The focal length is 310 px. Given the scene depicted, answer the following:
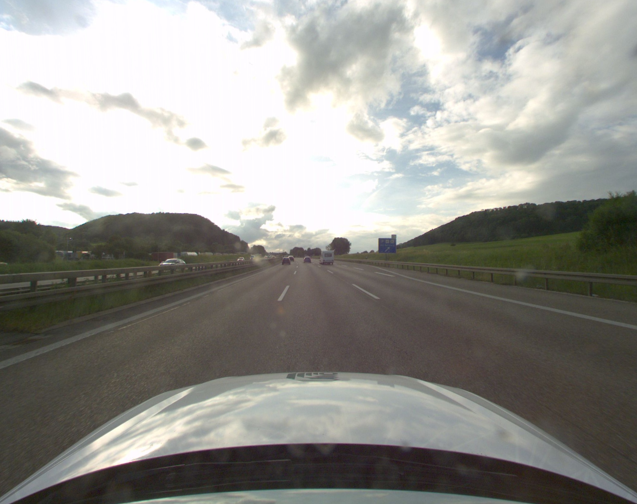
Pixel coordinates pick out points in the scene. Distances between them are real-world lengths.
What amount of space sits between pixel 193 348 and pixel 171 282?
1052 centimetres

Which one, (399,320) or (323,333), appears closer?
(323,333)

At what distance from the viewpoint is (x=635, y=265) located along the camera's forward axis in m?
14.3

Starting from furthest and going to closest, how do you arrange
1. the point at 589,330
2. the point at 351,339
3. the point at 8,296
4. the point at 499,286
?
the point at 499,286, the point at 8,296, the point at 589,330, the point at 351,339

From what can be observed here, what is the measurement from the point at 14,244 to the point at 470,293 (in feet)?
201

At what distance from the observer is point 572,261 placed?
17.6 metres

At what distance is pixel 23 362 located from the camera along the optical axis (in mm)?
4668

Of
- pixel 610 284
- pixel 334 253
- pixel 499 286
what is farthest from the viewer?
pixel 334 253

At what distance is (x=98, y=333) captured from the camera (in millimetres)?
6467

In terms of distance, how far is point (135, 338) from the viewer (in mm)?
6030

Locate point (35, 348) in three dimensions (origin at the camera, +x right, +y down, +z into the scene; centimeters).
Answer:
(-501, 169, 535)

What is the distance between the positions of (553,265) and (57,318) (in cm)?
1988

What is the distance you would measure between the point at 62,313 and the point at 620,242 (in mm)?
23601

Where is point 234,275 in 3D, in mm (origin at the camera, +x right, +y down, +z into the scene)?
(-7117, 1922, 26097)

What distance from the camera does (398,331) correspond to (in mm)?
6211

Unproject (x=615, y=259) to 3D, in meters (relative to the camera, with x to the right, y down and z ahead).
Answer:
(14.40, 0.36, 15.73)

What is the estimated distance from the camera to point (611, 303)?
9.25 m

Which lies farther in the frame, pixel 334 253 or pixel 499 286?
pixel 334 253

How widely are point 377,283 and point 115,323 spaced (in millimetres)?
12759

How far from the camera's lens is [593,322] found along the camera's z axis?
269 inches

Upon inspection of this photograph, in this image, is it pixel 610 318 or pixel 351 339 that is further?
pixel 610 318

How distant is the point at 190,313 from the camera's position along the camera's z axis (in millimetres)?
8820

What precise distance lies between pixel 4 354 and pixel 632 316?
492 inches
